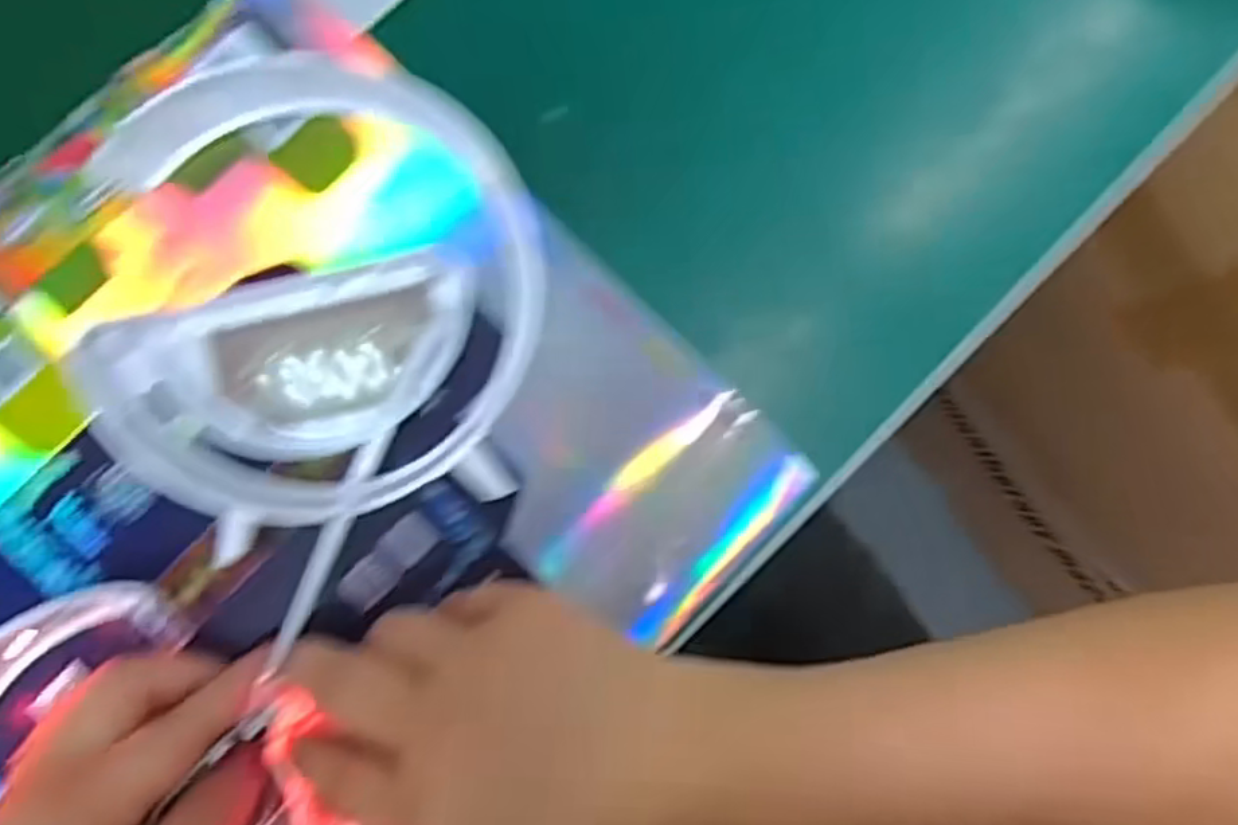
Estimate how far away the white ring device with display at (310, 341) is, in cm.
30.8
